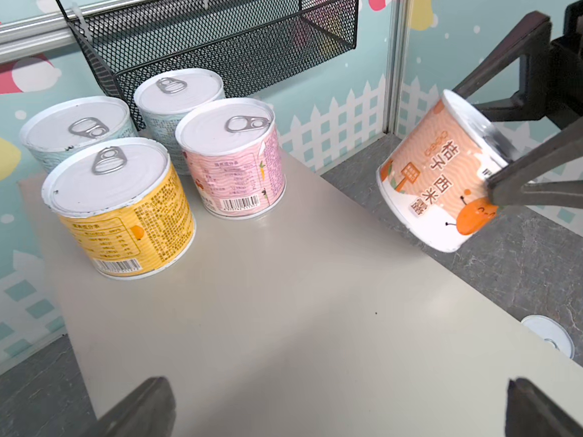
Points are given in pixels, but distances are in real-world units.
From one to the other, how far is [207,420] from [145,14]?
494 millimetres

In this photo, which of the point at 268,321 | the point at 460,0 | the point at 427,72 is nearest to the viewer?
the point at 268,321

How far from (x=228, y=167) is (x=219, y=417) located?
0.483ft

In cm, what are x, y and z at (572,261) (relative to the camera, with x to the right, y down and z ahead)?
(55.8, 8.1, 59.8)

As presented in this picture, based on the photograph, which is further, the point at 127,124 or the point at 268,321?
the point at 127,124

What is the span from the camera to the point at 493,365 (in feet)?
0.588

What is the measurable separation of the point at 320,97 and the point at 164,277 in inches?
25.28

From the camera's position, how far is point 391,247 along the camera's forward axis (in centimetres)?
24.3

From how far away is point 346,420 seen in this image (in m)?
0.174

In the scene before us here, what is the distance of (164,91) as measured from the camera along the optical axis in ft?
1.021

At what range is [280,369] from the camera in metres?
0.197

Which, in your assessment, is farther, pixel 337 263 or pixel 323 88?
pixel 323 88

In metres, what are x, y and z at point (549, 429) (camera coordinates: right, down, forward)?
(0.056, 0.043, 0.067)

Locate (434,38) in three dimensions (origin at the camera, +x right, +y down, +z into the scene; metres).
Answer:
(0.344, -0.406, 0.753)

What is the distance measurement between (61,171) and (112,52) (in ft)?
1.068

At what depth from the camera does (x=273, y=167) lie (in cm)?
27.0

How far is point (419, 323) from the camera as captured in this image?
0.203 metres

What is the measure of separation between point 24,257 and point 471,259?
2.563 ft

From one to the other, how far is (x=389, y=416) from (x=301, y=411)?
4.6cm

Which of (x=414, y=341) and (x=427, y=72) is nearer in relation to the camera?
(x=414, y=341)

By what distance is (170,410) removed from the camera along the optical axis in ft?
0.371

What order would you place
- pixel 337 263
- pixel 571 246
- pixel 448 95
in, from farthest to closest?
pixel 571 246 → pixel 337 263 → pixel 448 95

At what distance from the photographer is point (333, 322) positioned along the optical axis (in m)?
0.212
